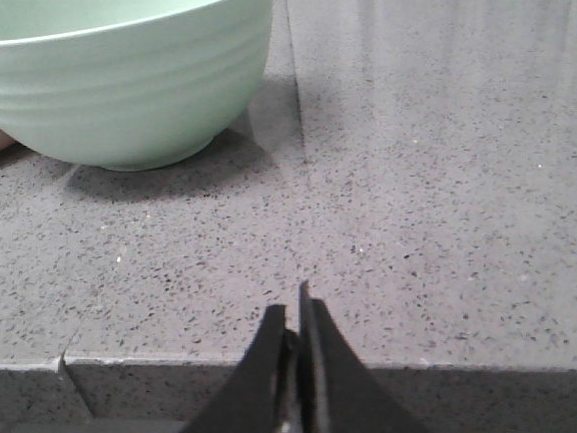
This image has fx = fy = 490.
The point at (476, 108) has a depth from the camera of 32.7 cm.
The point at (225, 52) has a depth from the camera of 24.9 cm.
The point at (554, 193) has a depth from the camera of 23.9 cm.
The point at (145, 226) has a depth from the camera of 25.7 cm.
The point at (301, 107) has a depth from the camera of 36.4 cm.
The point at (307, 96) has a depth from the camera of 38.1 cm.
